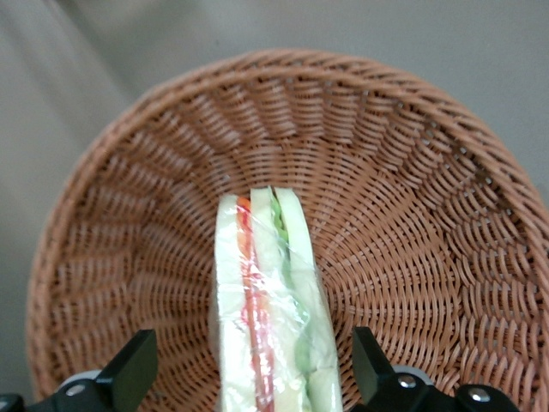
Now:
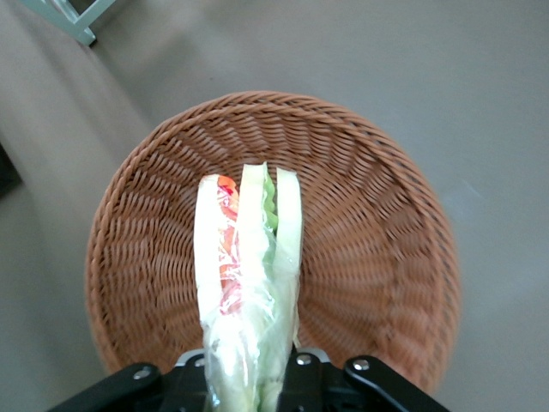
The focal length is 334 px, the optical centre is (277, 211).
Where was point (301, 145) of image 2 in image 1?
[342, 131]
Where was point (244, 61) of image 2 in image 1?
[261, 23]
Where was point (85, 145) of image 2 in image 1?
[38, 123]
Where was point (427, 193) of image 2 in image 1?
[529, 195]
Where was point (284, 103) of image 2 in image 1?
[330, 68]
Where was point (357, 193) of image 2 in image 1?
[411, 197]
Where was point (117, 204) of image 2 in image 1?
[82, 203]
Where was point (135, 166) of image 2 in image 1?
[112, 150]
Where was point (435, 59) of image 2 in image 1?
[504, 32]
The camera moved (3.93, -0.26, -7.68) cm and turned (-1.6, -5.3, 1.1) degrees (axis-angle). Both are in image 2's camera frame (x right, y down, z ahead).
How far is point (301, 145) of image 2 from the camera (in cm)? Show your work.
In image 1: (342, 131)
Lens distortion: small
With the camera's turn undone = (342, 131) rotated by (1.6, 5.3, -1.1) degrees = (374, 118)
Shift in x = 374 - 301 = 73 px
Pixels from centre = 374 - 277 = 97 px
Depth = (focal length · move right - pixels from centre · move ahead) / shift = (334 · 3.93 - 97 · (-7.68)) / 73 = (1312.62 - (-744.96)) / 73 = 2057.58 / 73 = 28.2 cm
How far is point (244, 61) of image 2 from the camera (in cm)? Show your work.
In image 1: (261, 23)
Lens distortion: small
With the camera's turn undone = (261, 23) rotated by (1.6, 5.3, -1.1) degrees = (288, 11)
Shift in y = 11 - 61 = -50 px
Pixels from centre = 11 - 211 = -200 px
Depth = (focal length · move down - pixels from centre · move ahead) / shift = (334 · (-0.26) - (-200) · (-7.68)) / (-50) = (-86.84 - 1536) / (-50) = -1622.84 / (-50) = 32.5 cm
